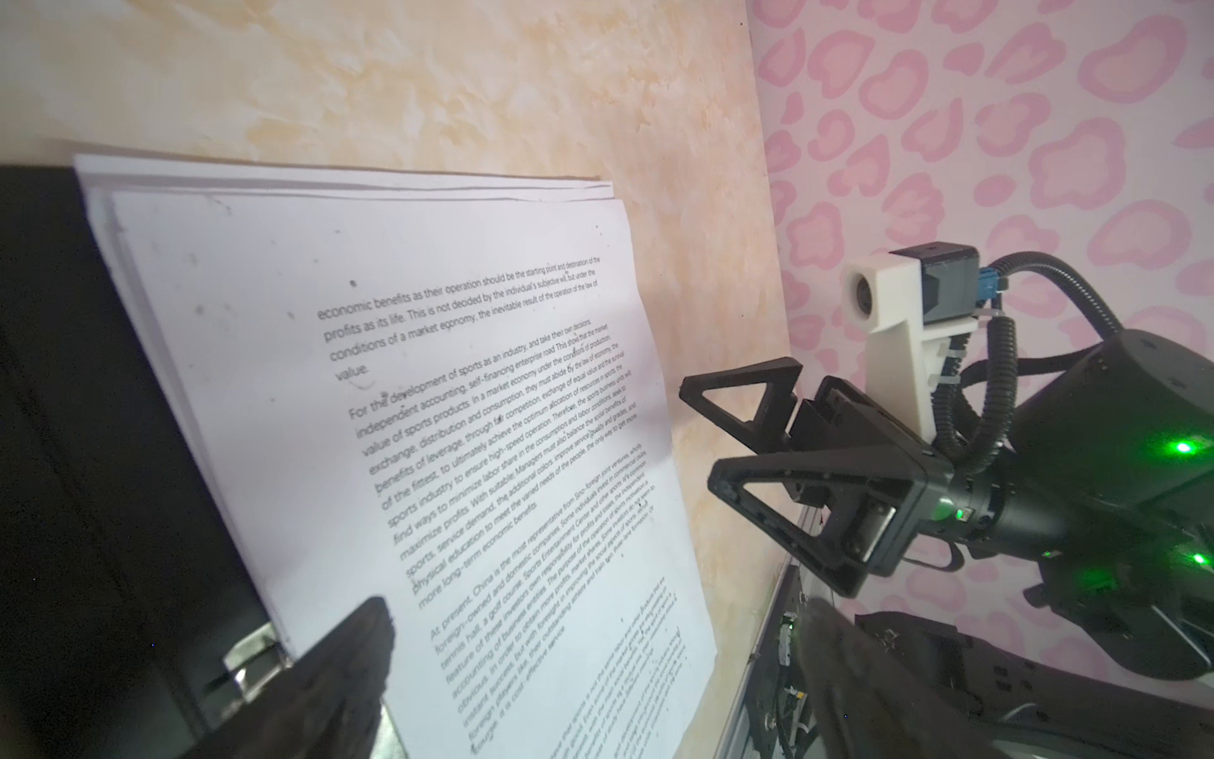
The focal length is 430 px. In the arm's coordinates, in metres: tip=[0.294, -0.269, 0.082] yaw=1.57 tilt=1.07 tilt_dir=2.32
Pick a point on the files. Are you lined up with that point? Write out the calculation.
Files: at (427, 394)
Going straight down, the gripper lands at: (410, 574)
Offset right in the image: about 0.002 m
Offset up in the image: about 0.054 m
Image right, in the arm's axes = (cos(yaw), sin(yaw)) = (cos(1.57), sin(1.57)) = (0.001, 1.000)
Image up, in the arm's axes = (-sin(yaw), cos(yaw)) = (-1.000, 0.001)
Move = offset right * image right + offset up * image up = 0.002 * (0.001, 1.000) + 0.054 * (-1.000, 0.001) = (-0.054, 0.002) m
Target = tip + move = (0.294, -0.269) + (-0.054, 0.002) = (0.240, -0.267) m
Distance to move = sqrt((-0.054)^2 + 0.002^2) = 0.054 m
Lined up (within 0.02 m)? 0.054 >= 0.02, so no
